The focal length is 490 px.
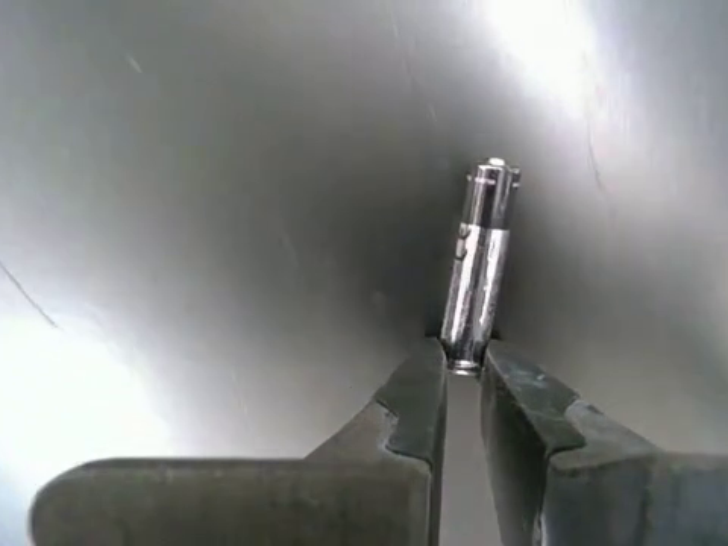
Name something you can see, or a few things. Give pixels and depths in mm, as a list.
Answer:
- silvery battery [480, 264]: 102 mm

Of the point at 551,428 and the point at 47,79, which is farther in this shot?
the point at 47,79

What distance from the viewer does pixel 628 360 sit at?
10.4cm

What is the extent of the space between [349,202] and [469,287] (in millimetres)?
31

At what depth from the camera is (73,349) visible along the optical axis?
5.00 inches

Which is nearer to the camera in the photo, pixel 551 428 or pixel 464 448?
pixel 551 428

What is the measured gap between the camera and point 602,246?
100 mm

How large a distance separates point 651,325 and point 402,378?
0.059 metres

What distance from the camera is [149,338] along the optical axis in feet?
0.402

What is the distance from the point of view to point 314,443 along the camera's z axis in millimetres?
121

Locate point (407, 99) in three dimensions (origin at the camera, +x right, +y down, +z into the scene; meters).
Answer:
(0.009, -0.035, 0.100)

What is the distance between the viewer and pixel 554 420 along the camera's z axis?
6.6 centimetres

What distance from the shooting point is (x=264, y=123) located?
0.348 feet

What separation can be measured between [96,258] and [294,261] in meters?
0.048

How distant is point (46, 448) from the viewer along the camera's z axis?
0.443ft

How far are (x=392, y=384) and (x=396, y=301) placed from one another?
0.031 meters

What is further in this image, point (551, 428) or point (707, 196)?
point (707, 196)

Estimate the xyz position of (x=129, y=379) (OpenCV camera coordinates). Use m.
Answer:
(-0.058, 0.027, 0.126)
